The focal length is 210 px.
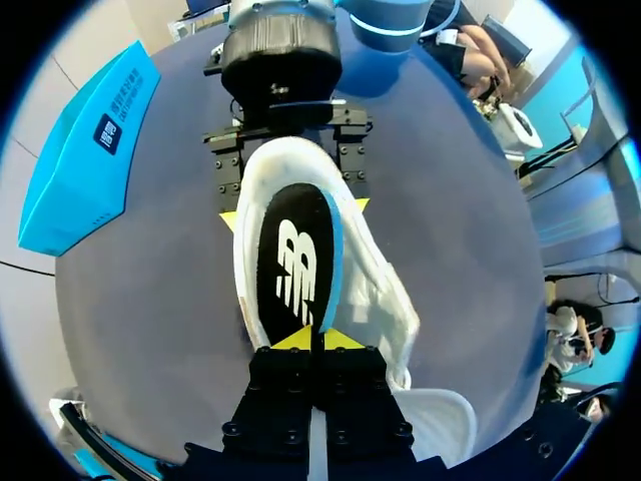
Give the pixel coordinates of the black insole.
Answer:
(292,262)

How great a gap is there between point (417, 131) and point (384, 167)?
0.305ft

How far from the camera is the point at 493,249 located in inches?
8.53

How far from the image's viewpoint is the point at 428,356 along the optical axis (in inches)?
7.45

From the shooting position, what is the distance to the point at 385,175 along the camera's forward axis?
0.23 meters

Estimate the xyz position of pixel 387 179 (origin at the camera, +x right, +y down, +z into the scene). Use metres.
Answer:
(0.078, -0.074, 0.224)

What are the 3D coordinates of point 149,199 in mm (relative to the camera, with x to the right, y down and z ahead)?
(-222, -59, 209)

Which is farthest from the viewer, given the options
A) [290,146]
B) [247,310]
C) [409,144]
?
[409,144]

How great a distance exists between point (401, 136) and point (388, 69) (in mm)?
181

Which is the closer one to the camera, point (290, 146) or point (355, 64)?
point (290, 146)

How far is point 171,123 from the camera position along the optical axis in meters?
0.23

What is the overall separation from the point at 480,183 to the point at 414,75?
24.1cm

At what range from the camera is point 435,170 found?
231 millimetres

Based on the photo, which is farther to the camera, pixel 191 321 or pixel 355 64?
pixel 355 64

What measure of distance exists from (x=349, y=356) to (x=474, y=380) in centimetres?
25.7

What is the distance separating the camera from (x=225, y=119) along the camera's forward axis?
0.23 m

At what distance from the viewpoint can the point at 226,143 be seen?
0.458 ft

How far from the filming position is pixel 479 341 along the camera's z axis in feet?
0.63
